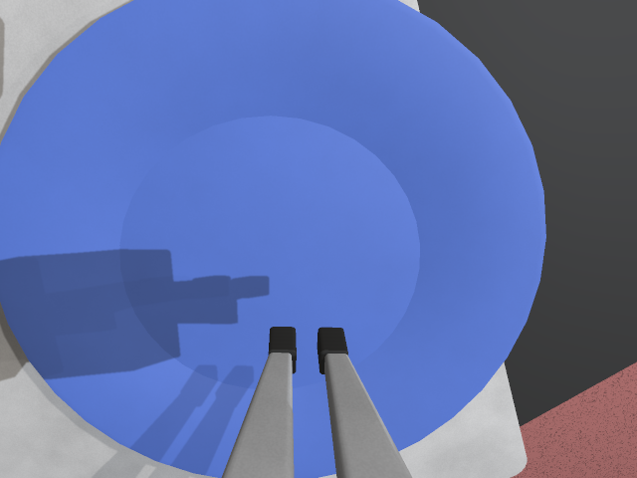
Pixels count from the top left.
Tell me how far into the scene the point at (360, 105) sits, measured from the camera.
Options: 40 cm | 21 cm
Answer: 21 cm
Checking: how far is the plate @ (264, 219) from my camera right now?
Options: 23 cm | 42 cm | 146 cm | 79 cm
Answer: 23 cm
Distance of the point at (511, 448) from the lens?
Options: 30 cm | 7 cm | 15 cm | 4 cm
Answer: 30 cm
